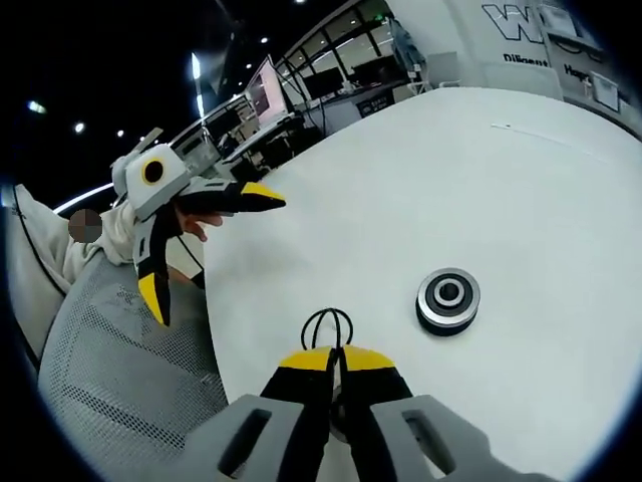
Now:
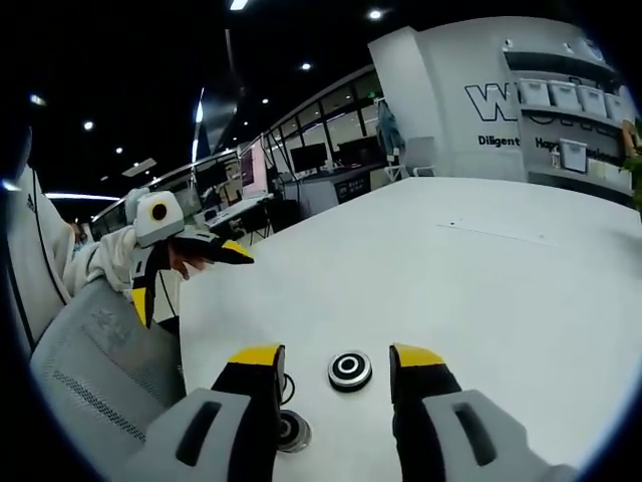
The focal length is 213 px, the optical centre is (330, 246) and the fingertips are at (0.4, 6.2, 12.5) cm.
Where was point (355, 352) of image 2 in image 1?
[457, 273]
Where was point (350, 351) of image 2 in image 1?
[449, 271]
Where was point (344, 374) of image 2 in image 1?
[442, 306]
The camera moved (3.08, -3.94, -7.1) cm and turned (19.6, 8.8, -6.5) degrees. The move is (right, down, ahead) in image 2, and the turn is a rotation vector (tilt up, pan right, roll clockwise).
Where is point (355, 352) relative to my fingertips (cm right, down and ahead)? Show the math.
Same point in image 1: (457, 273)
Lens distortion: too large to triangulate
Depth by eye: about 18.9 cm
Right of the camera: about 2.4 cm
Down from the camera: about 10.4 cm
From the fingertips = (right, down, depth) - fingertips = (2.4, 10.4, 18.9) - (0.4, 6.2, 12.5) = (2.0, 4.2, 6.4) cm
Would closing now pinch that exact spot? no
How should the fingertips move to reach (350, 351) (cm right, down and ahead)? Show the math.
Same point in image 1: (449, 271)
Lens distortion: too large to triangulate
Depth by eye: about 19.2 cm
Right of the camera: about 2.0 cm
Down from the camera: about 10.5 cm
From the fingertips = (right, down, depth) - fingertips = (2.0, 10.5, 19.2) - (0.4, 6.2, 12.5) = (1.6, 4.3, 6.7) cm
Would closing now pinch that exact spot? no
